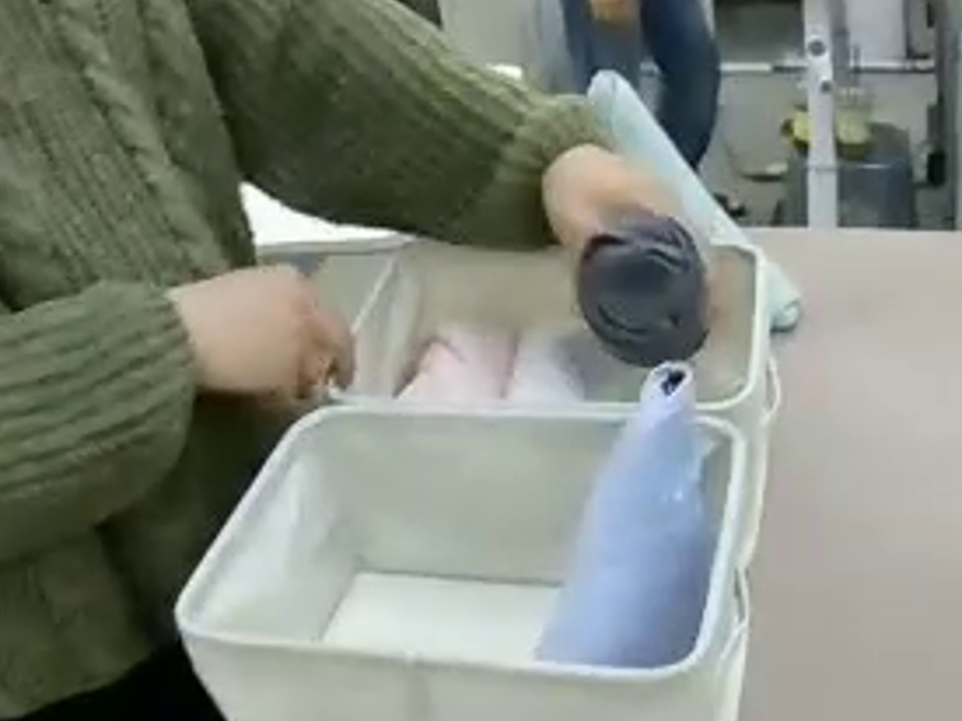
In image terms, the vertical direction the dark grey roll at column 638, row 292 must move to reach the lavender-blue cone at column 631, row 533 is down.
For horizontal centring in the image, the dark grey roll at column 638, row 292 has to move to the left.
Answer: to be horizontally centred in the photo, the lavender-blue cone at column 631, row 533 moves left.
